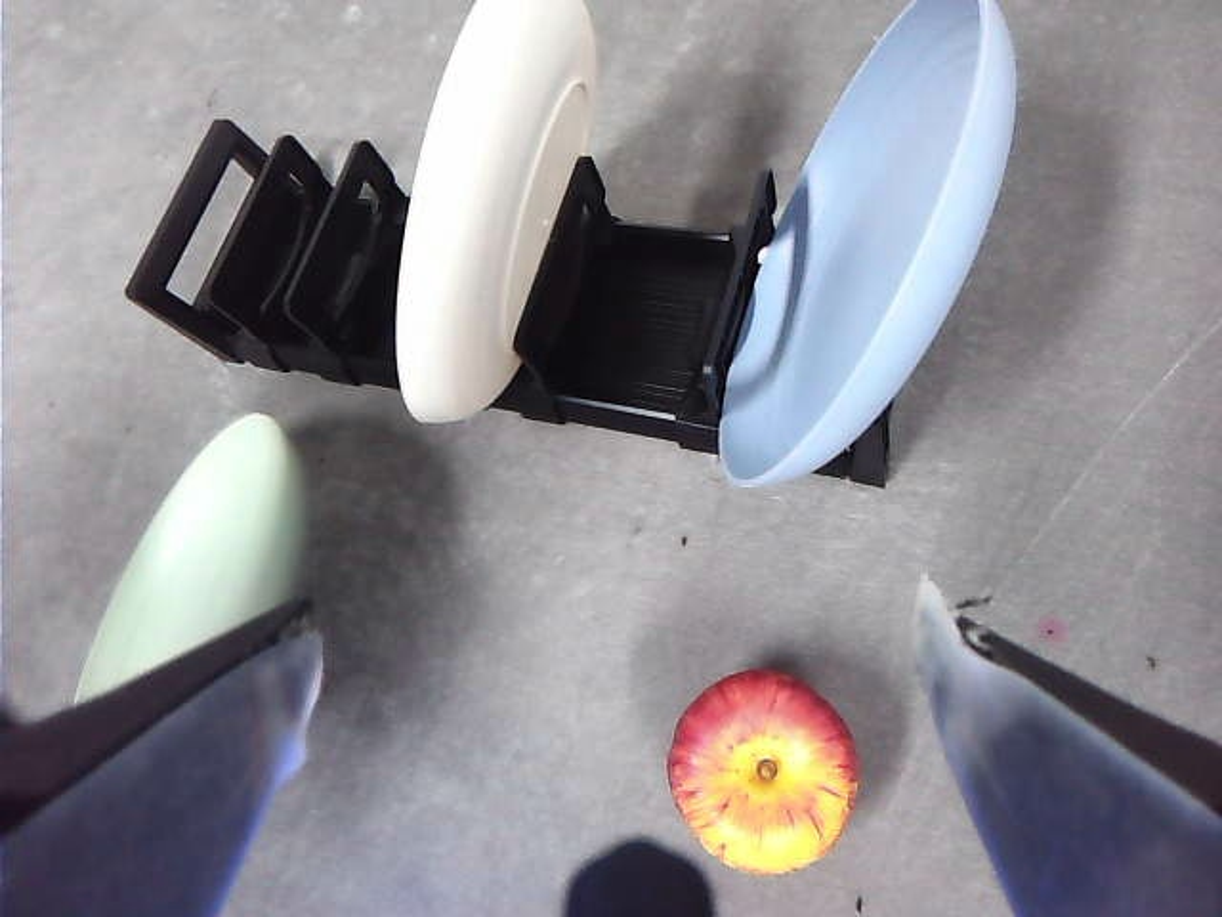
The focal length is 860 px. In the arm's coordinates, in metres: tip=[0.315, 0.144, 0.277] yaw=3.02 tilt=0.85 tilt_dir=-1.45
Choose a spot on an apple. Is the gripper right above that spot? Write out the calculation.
Apple: pixel (764, 770)
Going straight down, the gripper lands at: (765, 763)
Error right in the image ≈ 0.000 m
Error up in the image ≈ -0.003 m
Image right, in the arm's axes = (cos(yaw), sin(yaw)) = (cos(3.02), sin(3.02)) = (-0.993, 0.121)
Image up, in the arm's axes = (-sin(yaw), cos(yaw)) = (-0.121, -0.993)
Move = error right * image right + error up * image up = 0.000 * (-0.993, 0.121) + (-0.003) * (-0.121, -0.993) = (0.000, 0.003) m
Goal = tip + move = (0.315, 0.144) + (0.000, 0.003) = (0.315, 0.147) m
Length of the move = sqrt(0.000^2 + 0.003^2) = 0.003 m
Lined up (within 0.02 m)? 0.003 < 0.02, so yes
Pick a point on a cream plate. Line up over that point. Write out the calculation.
Cream plate: pixel (493, 201)
Going straight down, the gripper lands at: (765, 763)
Error right in the image ≈ -0.068 m
Error up in the image ≈ 0.171 m
Image right, in the arm's axes = (cos(yaw), sin(yaw)) = (cos(3.02), sin(3.02)) = (-0.993, 0.121)
Image up, in the arm's axes = (-sin(yaw), cos(yaw)) = (-0.121, -0.993)
Move = error right * image right + error up * image up = -0.068 * (-0.993, 0.121) + 0.171 * (-0.121, -0.993) = (0.047, -0.178) m
Goal = tip + move = (0.315, 0.144) + (0.047, -0.178) = (0.362, -0.034) m
Length of the move = sqrt(0.047^2 + (-0.178)^2) = 0.184 m
Lined up before the move (within 0.02 m)? 0.184 >= 0.02, so no
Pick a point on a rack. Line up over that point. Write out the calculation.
Rack: pixel (631, 325)
Going straight down, the gripper lands at: (765, 763)
Error right in the image ≈ -0.061 m
Error up in the image ≈ 0.223 m
Image right, in the arm's axes = (cos(yaw), sin(yaw)) = (cos(3.02), sin(3.02)) = (-0.993, 0.121)
Image up, in the arm's axes = (-sin(yaw), cos(yaw)) = (-0.121, -0.993)
Move = error right * image right + error up * image up = -0.061 * (-0.993, 0.121) + 0.223 * (-0.121, -0.993) = (0.034, -0.229) m
Goal = tip + move = (0.315, 0.144) + (0.034, -0.229) = (0.349, -0.085) m
Length of the move = sqrt(0.034^2 + (-0.229)^2) = 0.232 m
Lined up before the move (within 0.02 m)? 0.232 >= 0.02, so no
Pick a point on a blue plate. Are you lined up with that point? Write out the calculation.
Blue plate: pixel (869, 251)
Going straight down, the gripper lands at: (765, 763)
Error right in the image ≈ 0.058 m
Error up in the image ≈ 0.198 m
Image right, in the arm's axes = (cos(yaw), sin(yaw)) = (cos(3.02), sin(3.02)) = (-0.993, 0.121)
Image up, in the arm's axes = (-sin(yaw), cos(yaw)) = (-0.121, -0.993)
Move = error right * image right + error up * image up = 0.058 * (-0.993, 0.121) + 0.198 * (-0.121, -0.993) = (-0.082, -0.190) m
Goal = tip + move = (0.315, 0.144) + (-0.082, -0.190) = (0.233, -0.046) m
Length of the move = sqrt((-0.082)^2 + (-0.190)^2) = 0.207 m
Lined up (within 0.02 m)? 0.207 >= 0.02, so no
